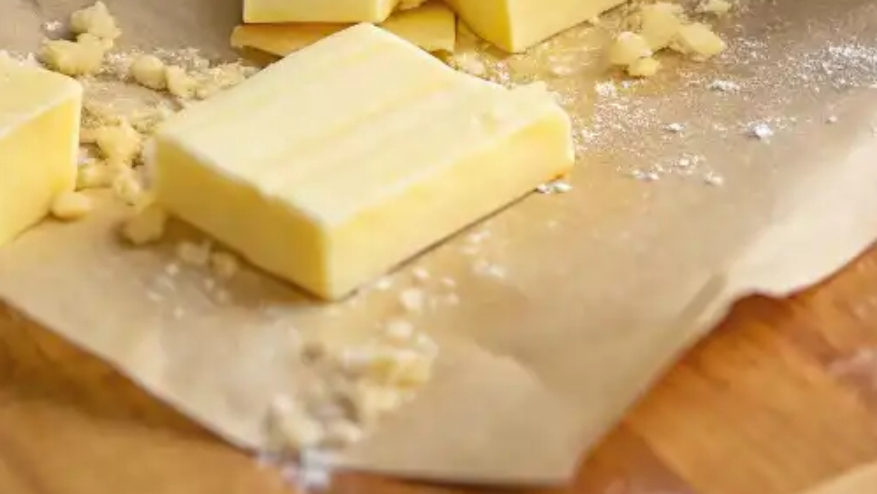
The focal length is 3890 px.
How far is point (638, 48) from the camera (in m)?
0.652
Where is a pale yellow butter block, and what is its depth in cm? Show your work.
Pixel: (354, 159)
Opposite edges: (157, 187), (566, 129)
Apparent size = √((566 − 157)² + (187 − 129)²) = 413 px
Real size ≈ 6.5 cm
Depth = focal length × real size ÷ apparent size = 3890 × 6.5 ÷ 413 = 61.2 cm
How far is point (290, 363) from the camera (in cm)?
59.0
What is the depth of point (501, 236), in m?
0.612
